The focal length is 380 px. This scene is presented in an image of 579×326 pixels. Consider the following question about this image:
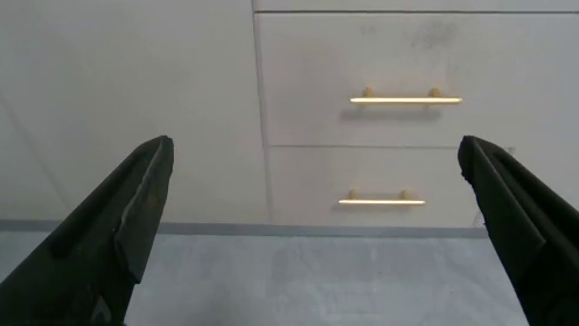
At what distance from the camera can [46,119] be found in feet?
2.03

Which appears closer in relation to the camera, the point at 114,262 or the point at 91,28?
the point at 114,262

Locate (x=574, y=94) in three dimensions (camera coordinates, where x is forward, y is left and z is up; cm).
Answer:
(59.2, -44.8, 10.8)

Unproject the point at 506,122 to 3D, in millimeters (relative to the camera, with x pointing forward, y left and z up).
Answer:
(631, -360, 68)

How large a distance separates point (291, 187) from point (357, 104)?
0.23 metres

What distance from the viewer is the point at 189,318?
0.68 metres

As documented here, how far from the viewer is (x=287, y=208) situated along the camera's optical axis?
0.81 meters

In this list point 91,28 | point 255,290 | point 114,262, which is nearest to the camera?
point 114,262

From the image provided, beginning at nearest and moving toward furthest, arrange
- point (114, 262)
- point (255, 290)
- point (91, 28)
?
1. point (114, 262)
2. point (91, 28)
3. point (255, 290)

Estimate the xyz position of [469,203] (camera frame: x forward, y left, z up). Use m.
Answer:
(0.785, -0.370, -0.084)

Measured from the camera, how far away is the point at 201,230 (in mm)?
800

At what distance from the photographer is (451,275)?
73.2 cm

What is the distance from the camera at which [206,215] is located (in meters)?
0.82

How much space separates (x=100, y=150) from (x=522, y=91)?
70.3 centimetres

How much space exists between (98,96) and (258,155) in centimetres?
27.4

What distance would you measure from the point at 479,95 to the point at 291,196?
38.6 cm

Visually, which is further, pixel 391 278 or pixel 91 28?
pixel 391 278

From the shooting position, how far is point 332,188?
75.4 centimetres

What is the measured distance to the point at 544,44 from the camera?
1.732ft

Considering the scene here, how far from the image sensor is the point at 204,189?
0.76 m

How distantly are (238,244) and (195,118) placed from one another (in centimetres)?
28.7

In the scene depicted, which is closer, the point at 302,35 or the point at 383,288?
the point at 302,35

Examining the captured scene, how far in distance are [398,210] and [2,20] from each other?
736mm
